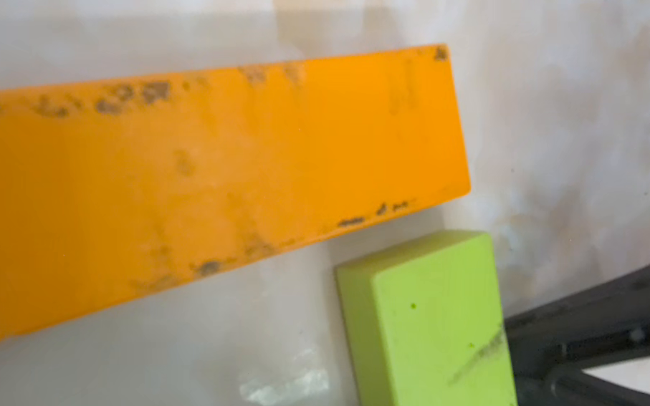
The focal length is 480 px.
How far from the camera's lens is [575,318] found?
9.2cm

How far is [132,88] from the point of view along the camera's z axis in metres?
0.068

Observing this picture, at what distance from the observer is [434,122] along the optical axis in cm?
9.0

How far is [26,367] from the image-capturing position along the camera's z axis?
74 mm

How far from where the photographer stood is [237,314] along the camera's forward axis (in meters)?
0.088

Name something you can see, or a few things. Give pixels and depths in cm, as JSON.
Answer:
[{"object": "green block", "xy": [436, 387], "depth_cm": 8.6}, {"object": "orange block", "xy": [161, 192], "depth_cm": 6.9}]

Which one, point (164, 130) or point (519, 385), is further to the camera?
point (519, 385)

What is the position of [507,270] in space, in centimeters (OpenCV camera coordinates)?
(4.6, 1.6, 11.8)

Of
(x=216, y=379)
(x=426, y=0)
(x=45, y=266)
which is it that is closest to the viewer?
(x=45, y=266)

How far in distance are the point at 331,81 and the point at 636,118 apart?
0.375 ft

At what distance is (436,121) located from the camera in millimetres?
90

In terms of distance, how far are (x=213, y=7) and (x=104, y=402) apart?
0.210ft

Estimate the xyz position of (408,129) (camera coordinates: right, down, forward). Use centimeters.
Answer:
(1.6, -1.3, 8.8)

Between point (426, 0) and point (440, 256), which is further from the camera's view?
point (426, 0)

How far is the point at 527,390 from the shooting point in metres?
0.098

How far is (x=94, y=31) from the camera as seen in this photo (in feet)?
0.261

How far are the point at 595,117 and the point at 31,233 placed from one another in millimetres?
137

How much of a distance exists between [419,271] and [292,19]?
0.166ft
